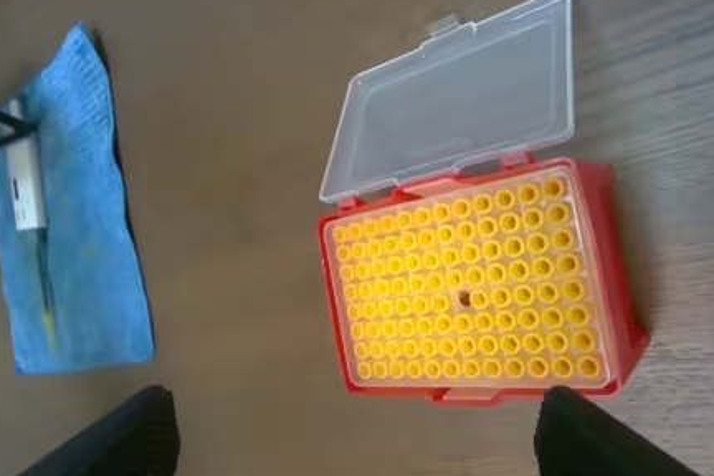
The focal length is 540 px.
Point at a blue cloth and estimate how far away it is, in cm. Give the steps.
Location: (103, 329)
Endpoints: (41, 74), (86, 368)
Size in the image = sqrt((86 - 41)**2 + (368 - 74)**2) = 297 px
Physical size ~ 30.3 cm
Distance from the camera = focal length * physical size / size in the image = 540 * 30.3 / 297 = 55.1 cm
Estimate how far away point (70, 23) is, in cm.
51.5
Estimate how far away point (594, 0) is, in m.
0.231
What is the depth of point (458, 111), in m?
0.259
